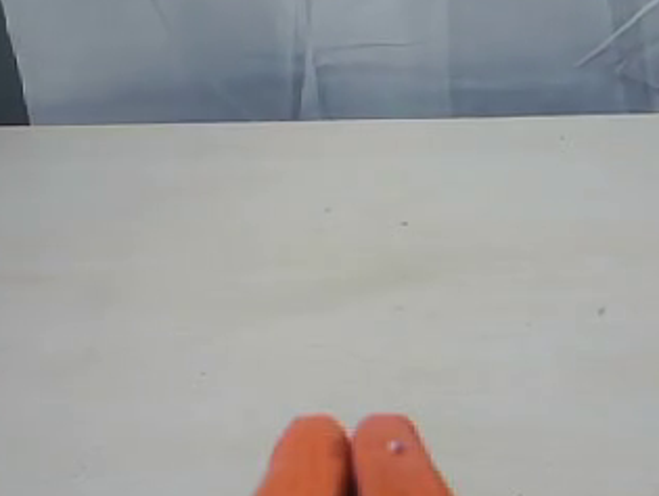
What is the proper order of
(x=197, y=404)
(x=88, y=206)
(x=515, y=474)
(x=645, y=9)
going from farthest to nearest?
(x=645, y=9), (x=88, y=206), (x=197, y=404), (x=515, y=474)

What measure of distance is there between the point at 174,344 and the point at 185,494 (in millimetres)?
101

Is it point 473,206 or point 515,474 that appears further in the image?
point 473,206

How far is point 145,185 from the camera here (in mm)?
626

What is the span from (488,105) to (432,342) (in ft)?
1.002

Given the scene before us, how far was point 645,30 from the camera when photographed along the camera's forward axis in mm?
691

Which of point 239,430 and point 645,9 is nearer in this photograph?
point 239,430

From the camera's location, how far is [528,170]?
0.612m

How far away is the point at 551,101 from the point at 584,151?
0.099 m

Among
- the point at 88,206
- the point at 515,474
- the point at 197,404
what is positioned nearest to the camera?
the point at 515,474

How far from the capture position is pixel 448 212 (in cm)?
57.1

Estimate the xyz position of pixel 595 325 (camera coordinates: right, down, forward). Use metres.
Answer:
(0.121, 0.035, 0.469)

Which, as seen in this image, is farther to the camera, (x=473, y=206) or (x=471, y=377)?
(x=473, y=206)

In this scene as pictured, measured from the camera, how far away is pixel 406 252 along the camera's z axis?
53.5 centimetres

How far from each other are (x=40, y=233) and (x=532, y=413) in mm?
301

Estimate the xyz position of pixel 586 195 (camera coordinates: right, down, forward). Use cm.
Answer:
(14.5, -3.0, 57.9)

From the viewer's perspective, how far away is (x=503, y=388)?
432 mm

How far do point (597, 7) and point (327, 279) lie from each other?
11.94 inches

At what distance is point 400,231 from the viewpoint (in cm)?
55.6

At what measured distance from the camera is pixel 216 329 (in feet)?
1.589

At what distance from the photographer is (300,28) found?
0.709 meters

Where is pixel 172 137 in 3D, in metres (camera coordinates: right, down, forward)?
(-0.105, -0.074, 0.688)

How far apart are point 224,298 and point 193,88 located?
0.273 meters
